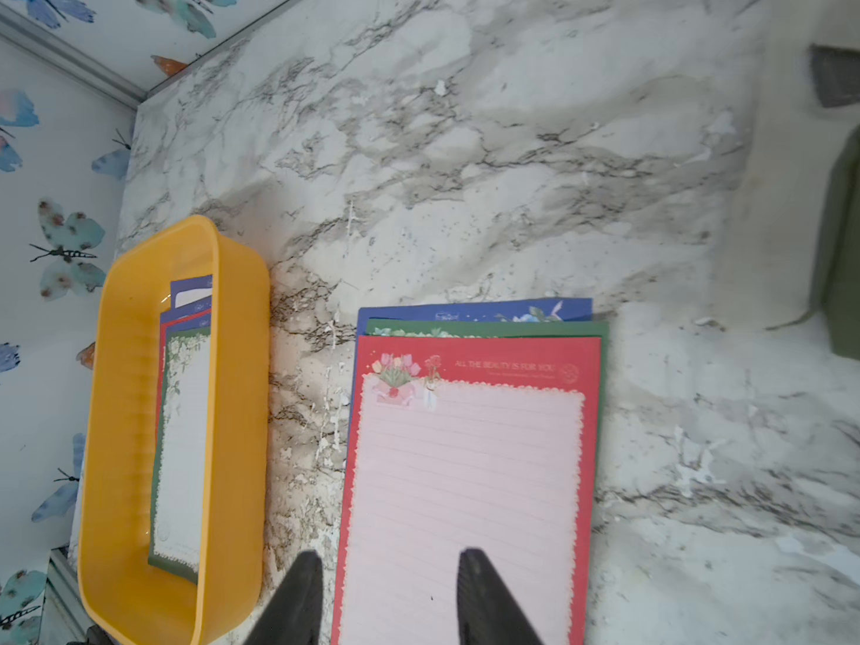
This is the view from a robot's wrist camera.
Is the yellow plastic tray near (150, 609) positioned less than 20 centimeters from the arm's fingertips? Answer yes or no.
No.

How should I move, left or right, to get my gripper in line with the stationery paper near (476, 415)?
Right.

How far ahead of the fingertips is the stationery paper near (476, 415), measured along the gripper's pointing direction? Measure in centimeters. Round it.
15 centimeters.

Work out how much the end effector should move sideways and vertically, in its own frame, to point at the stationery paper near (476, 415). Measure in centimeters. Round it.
Right 6 centimeters, then down 6 centimeters.

